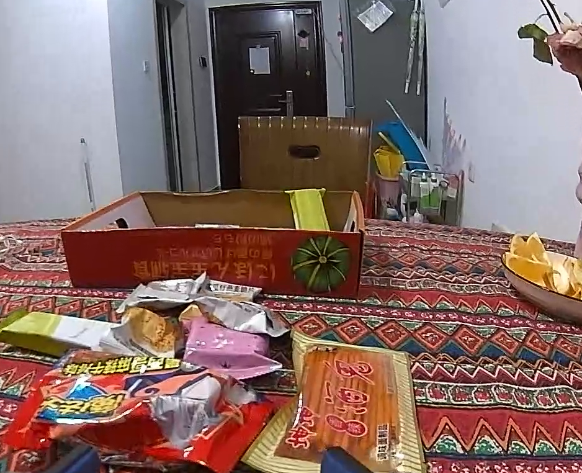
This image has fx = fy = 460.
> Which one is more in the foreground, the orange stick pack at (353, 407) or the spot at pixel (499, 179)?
The orange stick pack at (353, 407).
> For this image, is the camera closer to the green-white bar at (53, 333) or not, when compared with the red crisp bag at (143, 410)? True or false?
False.
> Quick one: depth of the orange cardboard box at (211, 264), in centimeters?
Approx. 46.8cm.
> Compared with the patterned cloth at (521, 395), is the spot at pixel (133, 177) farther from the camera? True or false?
True.
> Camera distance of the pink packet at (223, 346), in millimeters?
Approx. 324mm.
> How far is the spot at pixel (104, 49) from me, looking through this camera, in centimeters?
Approx. 268.2cm.
